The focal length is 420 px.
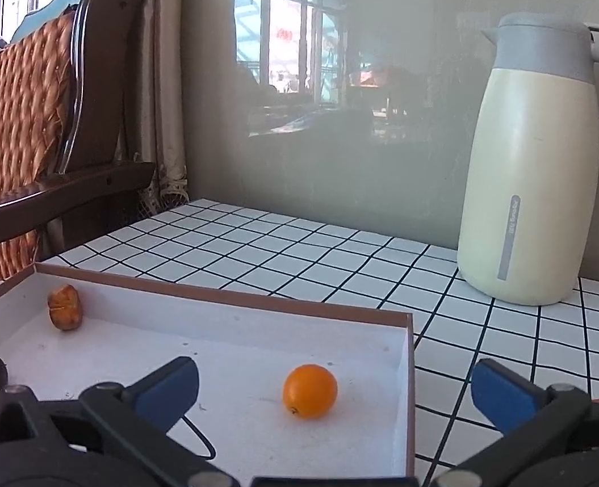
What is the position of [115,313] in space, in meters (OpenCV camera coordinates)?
(-0.152, 0.056, 0.323)

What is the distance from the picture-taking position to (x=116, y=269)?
43.8 centimetres

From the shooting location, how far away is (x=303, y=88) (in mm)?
574

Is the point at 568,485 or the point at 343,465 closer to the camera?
the point at 568,485

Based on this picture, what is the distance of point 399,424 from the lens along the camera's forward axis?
0.20 metres

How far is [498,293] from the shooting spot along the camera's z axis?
1.193 feet

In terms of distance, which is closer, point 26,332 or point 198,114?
point 26,332

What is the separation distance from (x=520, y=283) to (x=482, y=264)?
0.135 ft

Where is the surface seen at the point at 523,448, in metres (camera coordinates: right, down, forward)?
(0.038, 0.035, 0.060)

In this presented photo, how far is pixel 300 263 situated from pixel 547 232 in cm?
25.1

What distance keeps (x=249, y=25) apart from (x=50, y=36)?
0.37 m

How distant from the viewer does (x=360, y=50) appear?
1.686ft

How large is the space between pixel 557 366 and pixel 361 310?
0.16 metres

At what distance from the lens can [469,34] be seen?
434 millimetres

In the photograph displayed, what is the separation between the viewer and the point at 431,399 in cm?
25.4

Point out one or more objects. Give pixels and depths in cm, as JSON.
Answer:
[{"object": "round orange fruit", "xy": [310, 391], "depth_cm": 23.0}, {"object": "box", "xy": [406, 388], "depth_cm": 20.7}]

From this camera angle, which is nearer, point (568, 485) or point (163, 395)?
point (568, 485)

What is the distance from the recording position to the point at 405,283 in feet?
1.33
